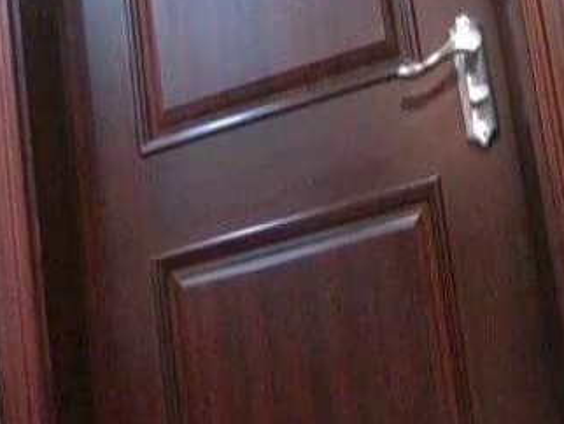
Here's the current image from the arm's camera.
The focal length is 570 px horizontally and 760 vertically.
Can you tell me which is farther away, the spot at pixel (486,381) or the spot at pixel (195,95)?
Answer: The spot at pixel (195,95).
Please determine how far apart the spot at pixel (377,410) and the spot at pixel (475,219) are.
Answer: I'd say 25.2cm.
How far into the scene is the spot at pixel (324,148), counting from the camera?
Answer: It's roughly 88.4cm from the lens.
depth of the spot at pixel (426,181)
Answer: Looks like 83.3cm.
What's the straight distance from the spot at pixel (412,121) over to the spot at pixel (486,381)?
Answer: Roughly 30.4cm.
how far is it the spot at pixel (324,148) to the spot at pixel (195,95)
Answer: About 22.5cm.
